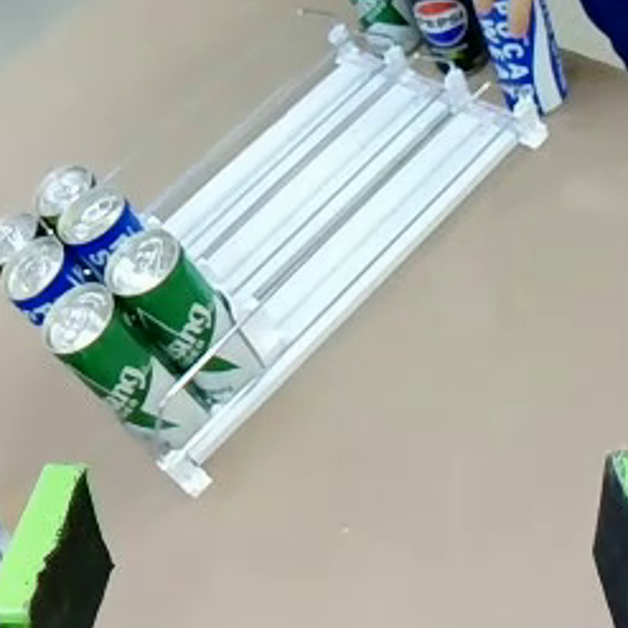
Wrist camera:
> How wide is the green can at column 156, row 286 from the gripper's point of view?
around 2.0 inches
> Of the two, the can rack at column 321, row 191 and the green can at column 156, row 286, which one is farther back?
the can rack
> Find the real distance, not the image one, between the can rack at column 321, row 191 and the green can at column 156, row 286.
around 9.0 inches
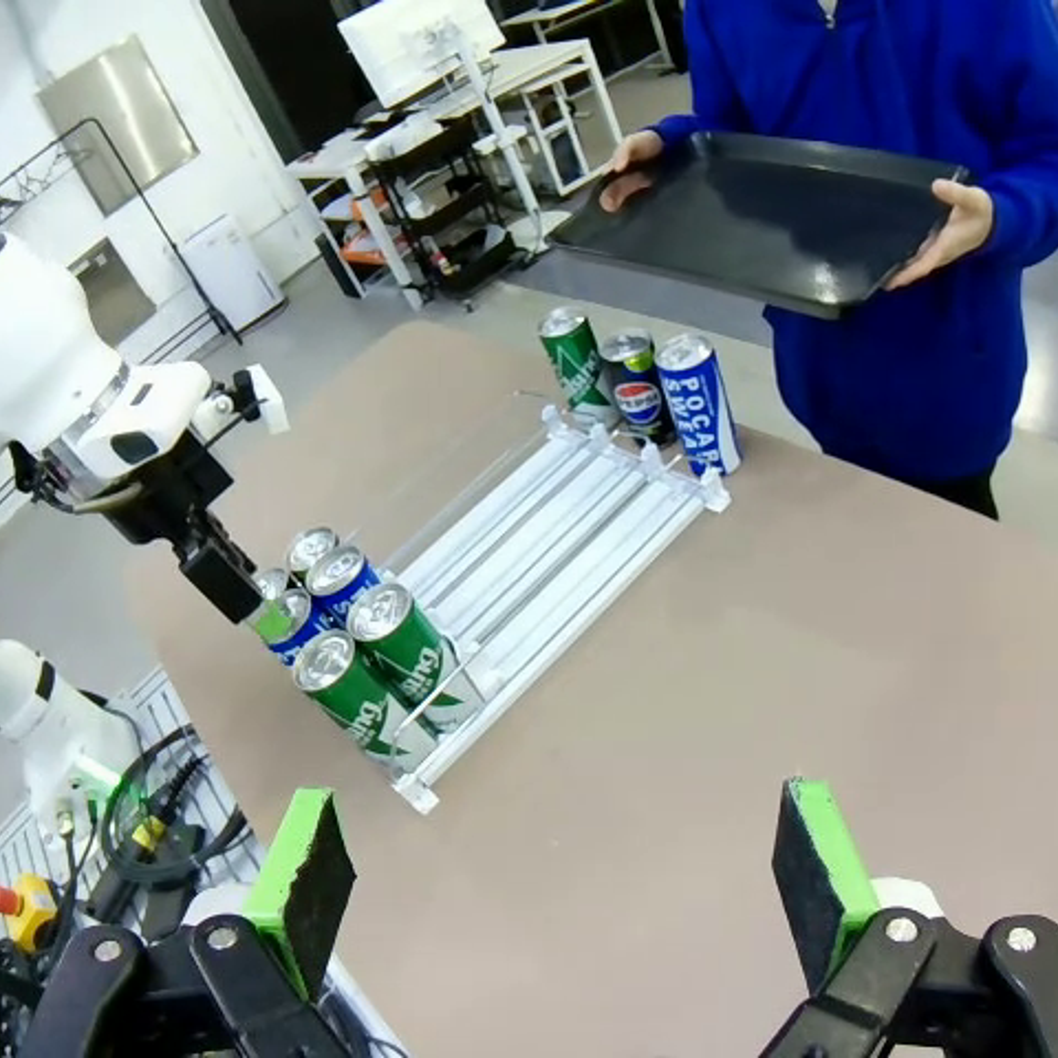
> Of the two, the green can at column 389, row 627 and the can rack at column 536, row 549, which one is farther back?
the can rack
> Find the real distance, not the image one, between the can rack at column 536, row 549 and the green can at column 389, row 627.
around 9.0 inches
